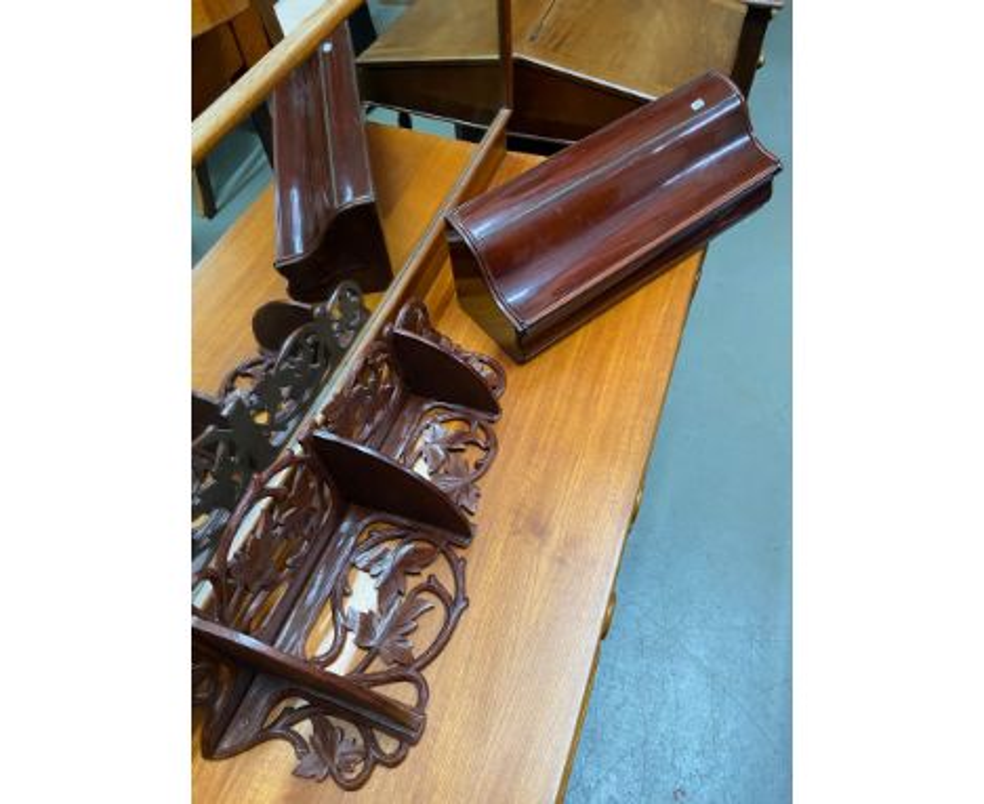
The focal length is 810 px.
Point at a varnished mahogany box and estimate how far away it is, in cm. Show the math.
Position in the image: (606, 215)
Edges: (463, 304), (749, 123)
Apparent size = sqrt((749 - 463)^2 + (304 - 123)^2) = 338 px
True size ≈ 38.0 cm
Distance from the camera = focal length * true size / apparent size = 810 * 38.0 / 338 = 91.1 cm
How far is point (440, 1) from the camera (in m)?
1.185
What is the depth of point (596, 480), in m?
0.785
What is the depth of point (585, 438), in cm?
81.5
